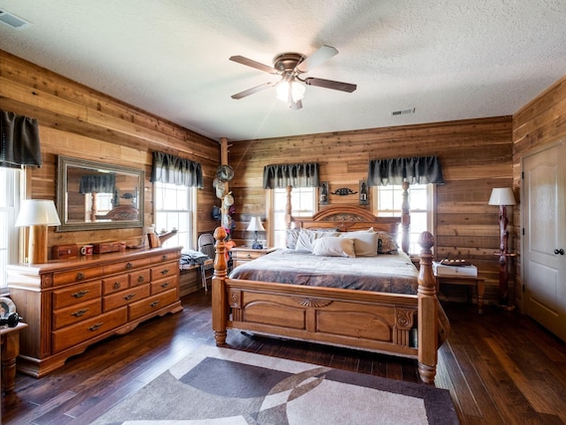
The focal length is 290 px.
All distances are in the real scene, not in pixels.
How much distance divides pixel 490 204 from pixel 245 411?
13.0ft

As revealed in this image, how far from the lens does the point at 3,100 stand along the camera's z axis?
2567 millimetres

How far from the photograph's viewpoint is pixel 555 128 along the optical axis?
3112 mm

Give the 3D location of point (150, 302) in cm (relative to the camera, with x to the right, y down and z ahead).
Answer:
(-158, 107, 354)

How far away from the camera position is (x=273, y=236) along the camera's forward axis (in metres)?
5.52

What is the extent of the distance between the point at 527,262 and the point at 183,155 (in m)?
5.14

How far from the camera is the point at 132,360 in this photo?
2.68m

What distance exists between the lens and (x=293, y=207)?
213 inches

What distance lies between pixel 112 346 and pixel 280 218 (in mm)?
3273

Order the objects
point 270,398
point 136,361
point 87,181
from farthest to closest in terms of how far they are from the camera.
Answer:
point 87,181 → point 136,361 → point 270,398

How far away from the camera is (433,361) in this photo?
89.1 inches

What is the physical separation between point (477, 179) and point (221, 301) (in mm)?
4023

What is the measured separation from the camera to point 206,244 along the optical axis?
5.16 m

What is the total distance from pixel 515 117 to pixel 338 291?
12.2 feet

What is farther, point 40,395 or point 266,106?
point 266,106

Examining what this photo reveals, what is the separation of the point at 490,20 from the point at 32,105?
395cm

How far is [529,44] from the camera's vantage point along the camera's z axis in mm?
2378

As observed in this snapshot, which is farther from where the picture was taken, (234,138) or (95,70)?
(234,138)

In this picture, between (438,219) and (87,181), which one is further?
(438,219)

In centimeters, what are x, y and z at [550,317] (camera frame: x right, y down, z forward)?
(293, 114, 313)

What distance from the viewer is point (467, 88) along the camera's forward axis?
3240mm

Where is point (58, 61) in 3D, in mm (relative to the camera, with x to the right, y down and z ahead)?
(-2060, -1387, 2728)

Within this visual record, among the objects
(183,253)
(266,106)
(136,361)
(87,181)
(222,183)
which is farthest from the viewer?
(222,183)
